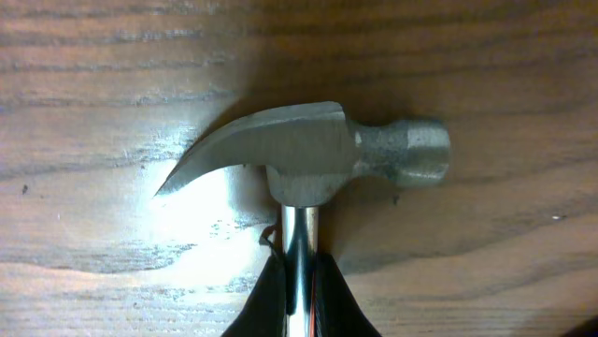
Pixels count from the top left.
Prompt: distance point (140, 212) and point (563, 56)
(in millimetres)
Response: That's roughly 116 mm.

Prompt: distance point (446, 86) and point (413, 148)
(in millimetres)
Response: That's roughly 16 mm.

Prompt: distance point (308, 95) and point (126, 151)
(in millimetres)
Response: That's roughly 51 mm.

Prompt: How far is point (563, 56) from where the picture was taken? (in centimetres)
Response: Approximately 6.8 cm.

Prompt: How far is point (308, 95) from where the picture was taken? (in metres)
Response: Looks like 0.073 m.

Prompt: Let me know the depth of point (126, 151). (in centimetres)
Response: It's roughly 8.1 cm from the lens.

